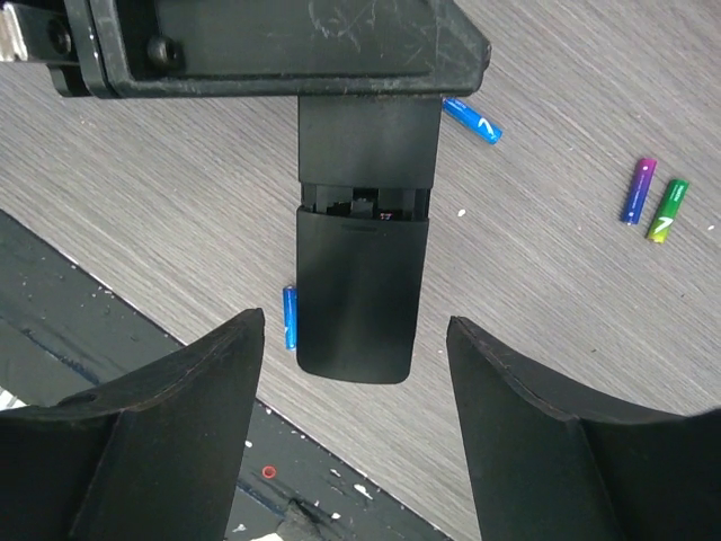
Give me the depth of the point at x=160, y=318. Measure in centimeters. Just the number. 30.4
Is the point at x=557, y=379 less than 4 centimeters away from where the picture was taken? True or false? false
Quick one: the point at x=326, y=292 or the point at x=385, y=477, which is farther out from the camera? point at x=385, y=477
